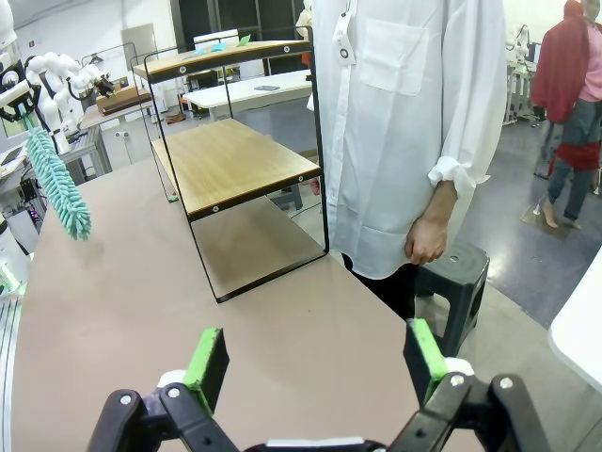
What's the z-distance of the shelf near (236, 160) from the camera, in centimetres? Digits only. 54.1
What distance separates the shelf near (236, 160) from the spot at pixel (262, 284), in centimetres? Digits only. 20.6
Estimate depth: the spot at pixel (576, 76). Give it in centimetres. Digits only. 121.3
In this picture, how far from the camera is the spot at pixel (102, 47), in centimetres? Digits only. 437.7
